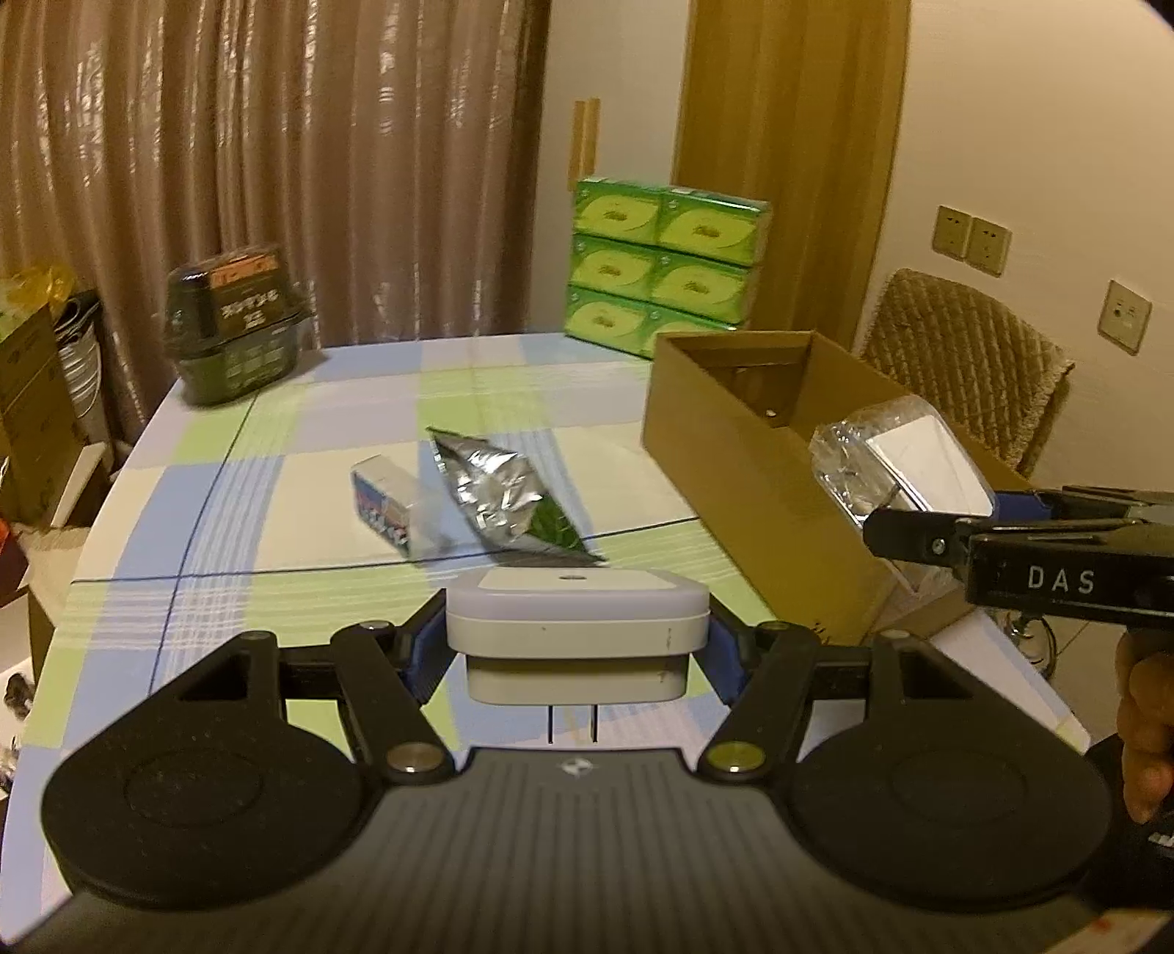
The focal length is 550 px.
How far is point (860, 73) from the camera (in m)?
0.709
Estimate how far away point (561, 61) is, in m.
1.095
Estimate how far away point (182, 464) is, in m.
0.473
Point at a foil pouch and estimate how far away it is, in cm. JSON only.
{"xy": [499, 492], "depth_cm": 43.7}
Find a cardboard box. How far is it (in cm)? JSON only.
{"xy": [735, 405], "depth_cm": 40.1}
